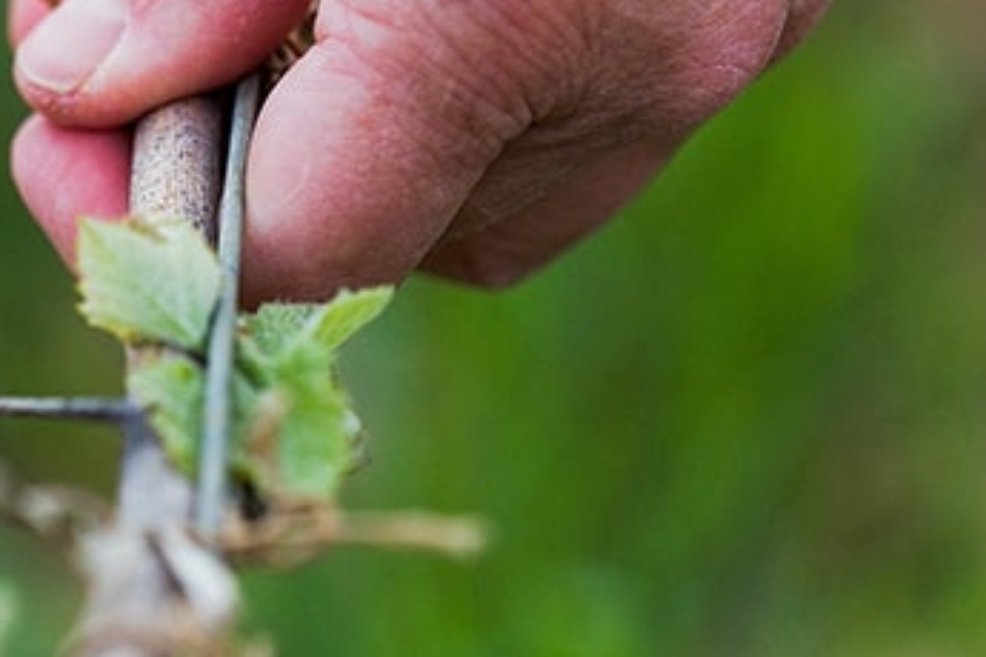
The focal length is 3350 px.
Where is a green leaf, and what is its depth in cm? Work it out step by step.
Pixel: (298, 395)
Edges: (284, 498), (312, 304)
Apparent size = √((312 - 284)² + (498 - 304)²) = 196 px
Actual size ≈ 2.4 cm
Distance = focal length · actual size / apparent size = 3350 · 2.4 / 196 = 41.0 cm
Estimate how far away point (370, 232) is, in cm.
50.3
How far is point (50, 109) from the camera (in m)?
0.52
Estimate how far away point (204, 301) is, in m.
0.41
